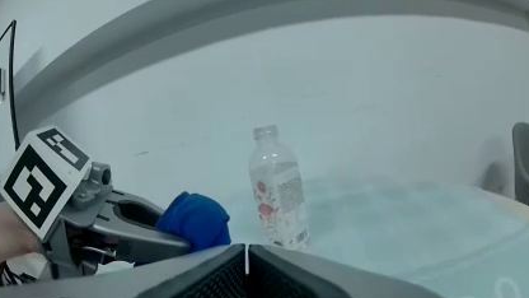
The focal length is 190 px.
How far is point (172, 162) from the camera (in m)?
0.732
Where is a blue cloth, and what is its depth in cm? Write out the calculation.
Location: (192, 217)
Edge pixels: (189, 240), (213, 201)
Size in pixels = sqrt((213 - 189)^2 + (240 - 201)^2) = 46 px
Physical size: about 4.9 cm
Depth = focal length * physical size / size in pixels = 190 * 4.9 / 46 = 20.2 cm
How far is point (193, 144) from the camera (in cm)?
71.5
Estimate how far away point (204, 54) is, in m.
0.663
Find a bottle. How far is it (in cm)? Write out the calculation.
Location: (274, 164)
Edge pixels: (255, 194), (302, 184)
Size in pixels = sqrt((302 - 255)^2 + (194 - 184)^2) = 48 px
Physical size: about 8.0 cm
Depth = focal length * physical size / size in pixels = 190 * 8.0 / 48 = 31.7 cm
